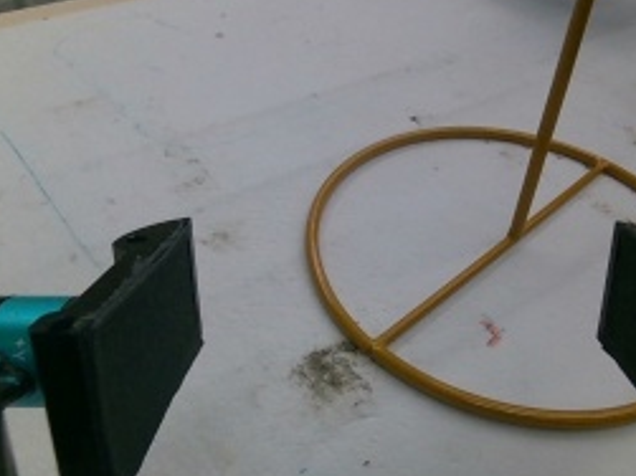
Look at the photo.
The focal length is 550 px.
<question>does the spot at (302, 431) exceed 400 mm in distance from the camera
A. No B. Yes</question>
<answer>A</answer>
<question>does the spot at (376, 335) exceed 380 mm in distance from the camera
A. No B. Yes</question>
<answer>A</answer>
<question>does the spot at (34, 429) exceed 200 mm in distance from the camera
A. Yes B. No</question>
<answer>B</answer>
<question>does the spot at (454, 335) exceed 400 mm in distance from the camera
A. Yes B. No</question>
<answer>B</answer>
